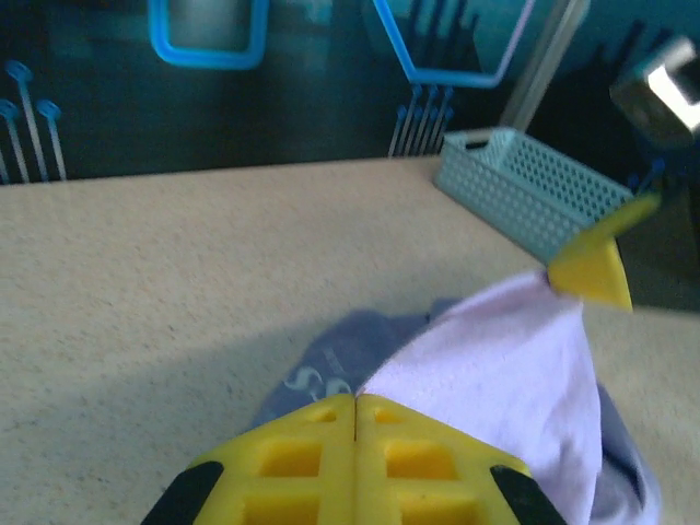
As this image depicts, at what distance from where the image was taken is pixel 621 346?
19.66 inches

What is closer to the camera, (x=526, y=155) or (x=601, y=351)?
(x=601, y=351)

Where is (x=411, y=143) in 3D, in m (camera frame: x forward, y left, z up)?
(0.776, -0.113, 0.215)

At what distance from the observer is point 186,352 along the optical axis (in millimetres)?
362

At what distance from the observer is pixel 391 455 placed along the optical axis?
2.76 inches

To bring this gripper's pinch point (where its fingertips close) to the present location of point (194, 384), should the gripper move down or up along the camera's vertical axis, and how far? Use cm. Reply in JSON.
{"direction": "down", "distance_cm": 6.4}

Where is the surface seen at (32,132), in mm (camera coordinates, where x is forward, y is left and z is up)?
(465, 351, 143)

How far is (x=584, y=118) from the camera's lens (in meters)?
0.76

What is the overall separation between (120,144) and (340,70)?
1.029 feet

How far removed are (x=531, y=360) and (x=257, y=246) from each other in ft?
1.20

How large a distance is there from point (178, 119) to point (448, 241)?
39.1 cm

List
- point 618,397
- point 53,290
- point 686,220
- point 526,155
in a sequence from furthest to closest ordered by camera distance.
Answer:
point 526,155 → point 618,397 → point 53,290 → point 686,220

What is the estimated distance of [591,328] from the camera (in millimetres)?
512

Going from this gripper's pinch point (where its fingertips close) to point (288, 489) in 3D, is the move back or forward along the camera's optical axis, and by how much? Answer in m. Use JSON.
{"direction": "back", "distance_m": 0.035}

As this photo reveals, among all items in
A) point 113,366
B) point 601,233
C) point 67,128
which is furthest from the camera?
point 67,128

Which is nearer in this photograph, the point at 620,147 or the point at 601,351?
the point at 601,351

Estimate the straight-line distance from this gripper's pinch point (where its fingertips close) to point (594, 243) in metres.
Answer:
0.17

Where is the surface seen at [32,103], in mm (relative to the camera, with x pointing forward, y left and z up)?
(450, 339, 169)

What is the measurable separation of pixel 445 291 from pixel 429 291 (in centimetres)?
2.2

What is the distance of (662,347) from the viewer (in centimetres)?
51.5

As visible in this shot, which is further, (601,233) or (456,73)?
(456,73)

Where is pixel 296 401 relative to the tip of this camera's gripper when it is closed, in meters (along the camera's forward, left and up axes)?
(0.213, 0.039, -0.067)

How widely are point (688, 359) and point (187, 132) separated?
0.69m

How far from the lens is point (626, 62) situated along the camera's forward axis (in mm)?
685

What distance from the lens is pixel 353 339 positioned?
38.5 cm

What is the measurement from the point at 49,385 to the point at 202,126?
368 mm

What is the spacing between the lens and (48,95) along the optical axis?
452 mm
